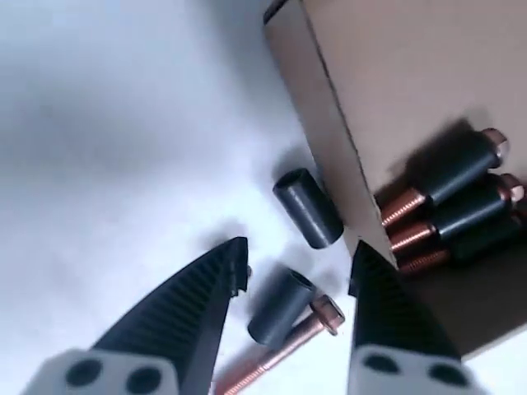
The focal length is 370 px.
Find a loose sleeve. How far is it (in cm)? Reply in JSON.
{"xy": [307, 205], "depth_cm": 15.6}
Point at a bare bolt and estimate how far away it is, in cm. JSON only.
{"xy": [284, 350], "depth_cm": 17.7}
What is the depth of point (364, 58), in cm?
16.2
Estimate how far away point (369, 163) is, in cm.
17.3
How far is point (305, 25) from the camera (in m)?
0.114
